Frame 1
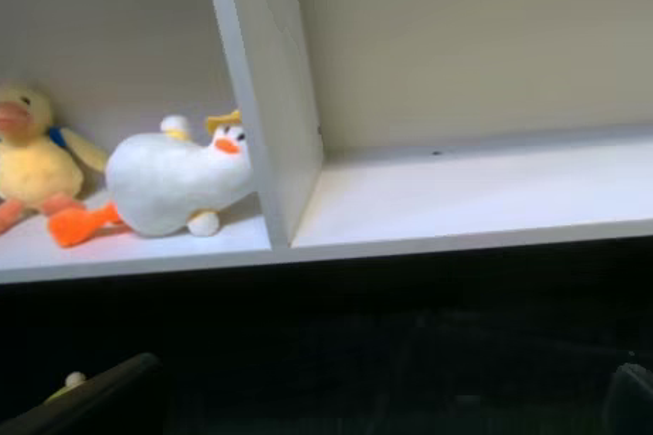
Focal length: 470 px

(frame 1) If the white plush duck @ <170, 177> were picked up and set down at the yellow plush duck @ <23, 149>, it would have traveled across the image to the left.
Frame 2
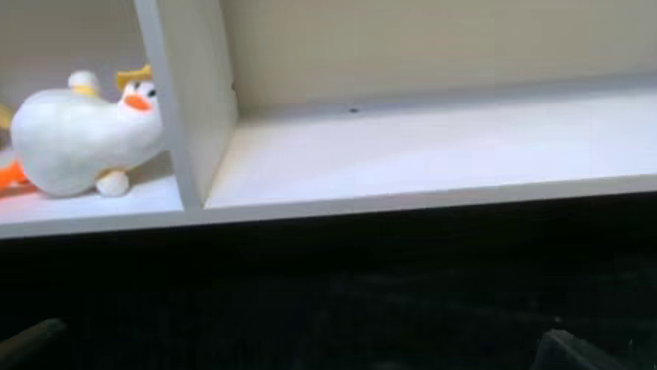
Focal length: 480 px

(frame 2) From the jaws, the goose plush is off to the left as seen in the photo.
